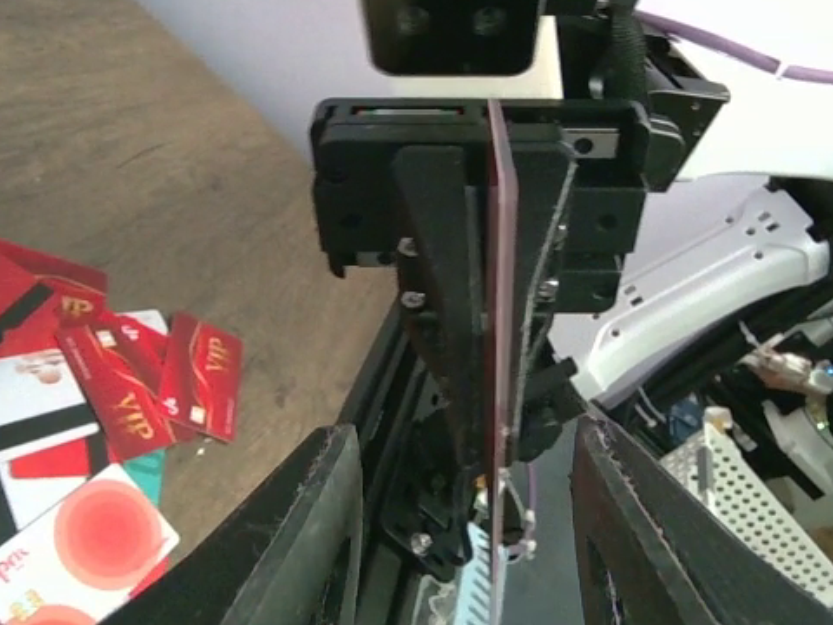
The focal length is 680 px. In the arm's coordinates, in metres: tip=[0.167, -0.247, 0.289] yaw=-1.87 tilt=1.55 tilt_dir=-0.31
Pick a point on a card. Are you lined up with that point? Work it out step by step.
Card: pixel (200, 388)
Where the gripper would land, going straight down: below the picture
Gap right in the picture: about 0.023 m
Gap up in the picture: about 0.269 m
Picture right, in the arm's axes = (cos(yaw), sin(yaw)) = (cos(-1.87), sin(-1.87)) = (-0.295, -0.956)
Picture up, in the arm's axes = (-sin(yaw), cos(yaw)) = (0.956, -0.295)
Move = gap right * picture right + gap up * picture up = 0.023 * (-0.295, -0.956) + 0.269 * (0.956, -0.295) = (0.250, -0.101) m
Target = tip + move = (0.167, -0.247) + (0.250, -0.101) = (0.417, -0.348) m
Length of the move = sqrt(0.250^2 + (-0.101)^2) = 0.270 m
Lined up (within 0.02 m)? 0.270 >= 0.02, so no
